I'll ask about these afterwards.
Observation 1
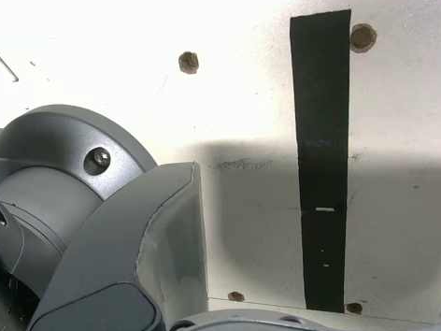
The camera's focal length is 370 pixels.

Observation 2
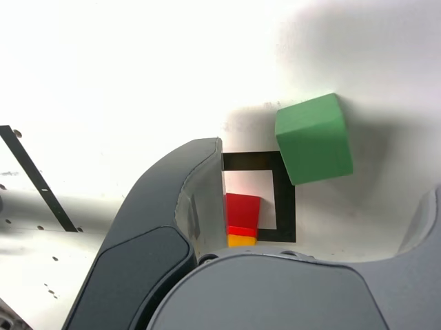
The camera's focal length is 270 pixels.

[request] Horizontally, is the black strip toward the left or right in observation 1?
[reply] Right
